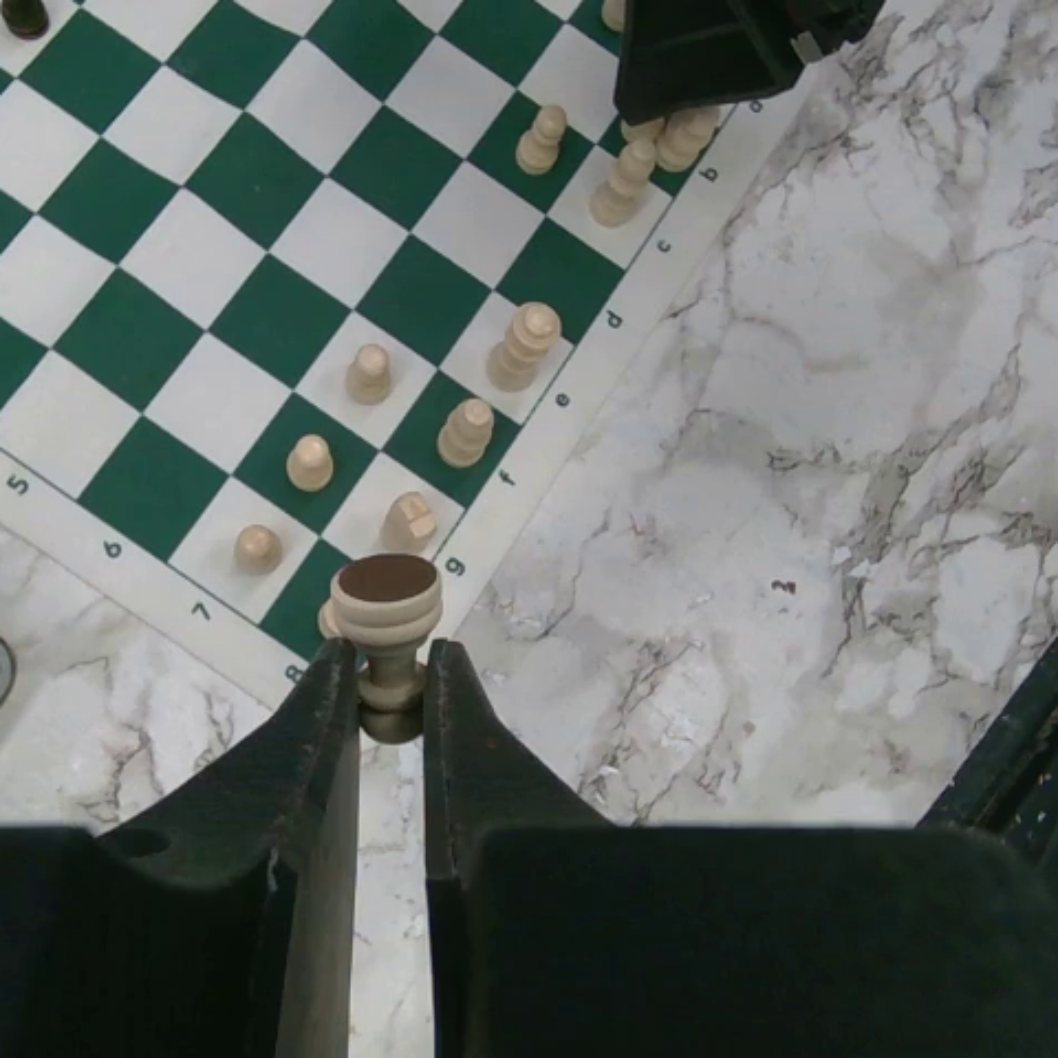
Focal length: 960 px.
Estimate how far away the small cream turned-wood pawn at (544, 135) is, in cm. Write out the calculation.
Real size: about 2.7 cm
Edges: (526, 173), (559, 106)
Size in pixels = sqrt((559 - 526)^2 + (173 - 106)^2) = 75 px
Depth = focal length * real size / size in pixels = 960 * 2.7 / 75 = 34.6 cm
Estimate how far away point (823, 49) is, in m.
0.263
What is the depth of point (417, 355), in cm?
34.3
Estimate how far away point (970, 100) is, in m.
0.393
